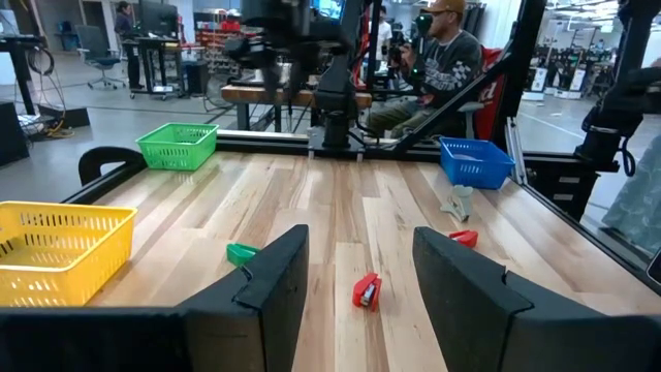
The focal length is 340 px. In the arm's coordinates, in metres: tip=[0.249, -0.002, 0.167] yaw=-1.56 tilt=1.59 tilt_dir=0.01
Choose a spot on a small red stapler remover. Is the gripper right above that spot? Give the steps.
Small red stapler remover: pixel (367, 289)
Where the gripper would land: below the picture
Error right in the picture ≈ 0.032 m
Error up in the picture ≈ 0.186 m
Picture right, in the arm's axes = (cos(yaw), sin(yaw)) = (cos(-1.56), sin(-1.56)) = (0.011, -1.000)
Picture up, in the arm's axes = (-sin(yaw), cos(yaw)) = (1.000, 0.011)
Move = error right × picture right + error up × picture up = 0.032 × (0.011, -1.000) + 0.186 × (1.000, 0.011) = (0.186, -0.030) m
Target = tip + move = (0.249, -0.002) + (0.186, -0.030) = (0.435, -0.032) m
Length of the move = √(0.186² + (-0.030)²) = 0.188 m
Lined up (within 0.02 m)? 0.188 ≥ 0.02, so no
